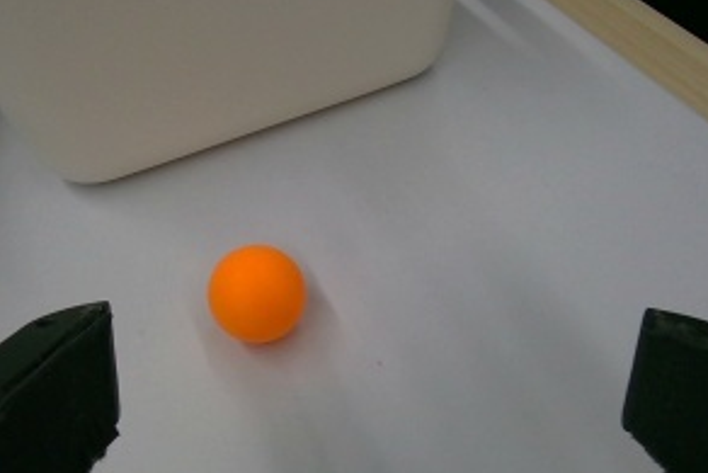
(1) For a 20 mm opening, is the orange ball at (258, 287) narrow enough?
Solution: no
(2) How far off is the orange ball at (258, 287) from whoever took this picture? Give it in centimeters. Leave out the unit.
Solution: 20.3
